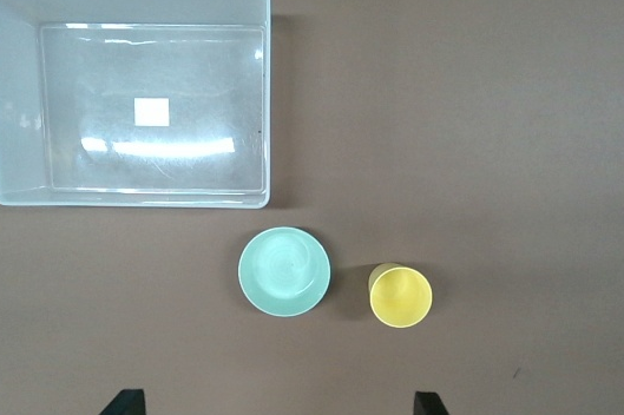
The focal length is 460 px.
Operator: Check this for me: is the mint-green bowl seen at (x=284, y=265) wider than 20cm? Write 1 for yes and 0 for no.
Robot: 0
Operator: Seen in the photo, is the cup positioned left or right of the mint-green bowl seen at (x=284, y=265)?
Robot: right
